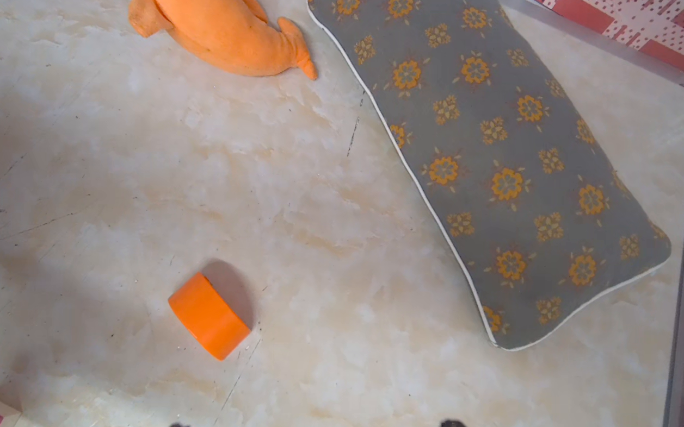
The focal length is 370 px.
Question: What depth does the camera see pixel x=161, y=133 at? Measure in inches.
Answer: approximately 13.1 in

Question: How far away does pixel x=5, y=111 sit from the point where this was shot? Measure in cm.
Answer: approximately 31.0 cm

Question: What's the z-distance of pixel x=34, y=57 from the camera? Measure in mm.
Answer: approximately 331 mm

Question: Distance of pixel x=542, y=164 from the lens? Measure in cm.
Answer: approximately 31.8 cm

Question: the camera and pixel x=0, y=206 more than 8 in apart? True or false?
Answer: true

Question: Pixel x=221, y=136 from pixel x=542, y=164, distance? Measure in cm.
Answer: approximately 27.8 cm

